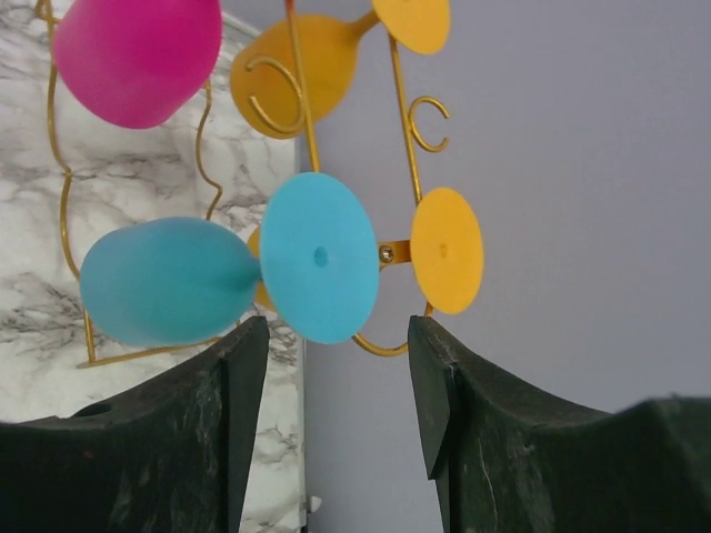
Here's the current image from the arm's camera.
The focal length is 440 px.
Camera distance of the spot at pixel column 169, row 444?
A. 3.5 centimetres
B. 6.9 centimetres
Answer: B. 6.9 centimetres
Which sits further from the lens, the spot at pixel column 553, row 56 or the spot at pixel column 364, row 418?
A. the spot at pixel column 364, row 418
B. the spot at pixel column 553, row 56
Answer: A. the spot at pixel column 364, row 418
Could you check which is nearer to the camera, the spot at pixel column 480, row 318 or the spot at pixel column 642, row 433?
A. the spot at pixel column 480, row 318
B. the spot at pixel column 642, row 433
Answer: B. the spot at pixel column 642, row 433
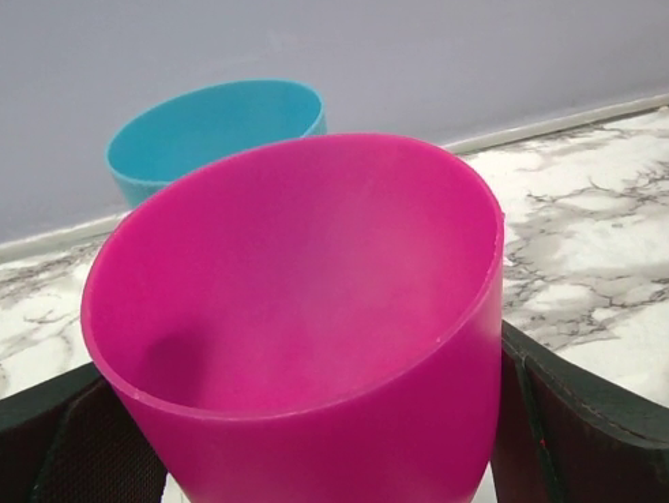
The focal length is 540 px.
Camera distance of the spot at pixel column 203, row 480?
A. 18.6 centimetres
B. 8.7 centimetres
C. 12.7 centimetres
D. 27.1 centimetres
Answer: B. 8.7 centimetres
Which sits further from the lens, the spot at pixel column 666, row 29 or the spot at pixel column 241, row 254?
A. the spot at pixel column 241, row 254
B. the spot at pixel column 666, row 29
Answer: B. the spot at pixel column 666, row 29
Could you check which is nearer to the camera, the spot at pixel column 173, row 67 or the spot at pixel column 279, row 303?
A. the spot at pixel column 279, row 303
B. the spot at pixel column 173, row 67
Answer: A. the spot at pixel column 279, row 303
